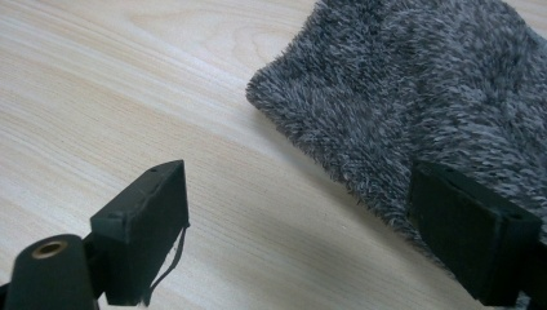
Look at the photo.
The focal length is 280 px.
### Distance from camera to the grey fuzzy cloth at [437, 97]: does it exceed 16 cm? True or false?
false

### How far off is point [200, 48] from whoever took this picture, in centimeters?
About 17.9 cm.

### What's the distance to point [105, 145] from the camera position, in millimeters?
It's 162 mm away.

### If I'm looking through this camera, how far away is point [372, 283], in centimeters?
13.1 cm, roughly.

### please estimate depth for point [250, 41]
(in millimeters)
It's 178 mm away.

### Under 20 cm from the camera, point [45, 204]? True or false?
true

